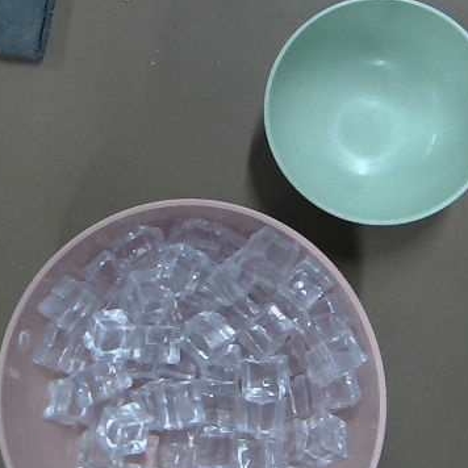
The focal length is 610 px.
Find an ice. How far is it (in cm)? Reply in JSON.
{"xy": [263, 379], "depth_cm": 35.1}
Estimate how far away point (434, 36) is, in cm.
36.6
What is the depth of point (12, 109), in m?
0.424
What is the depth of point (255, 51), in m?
0.417
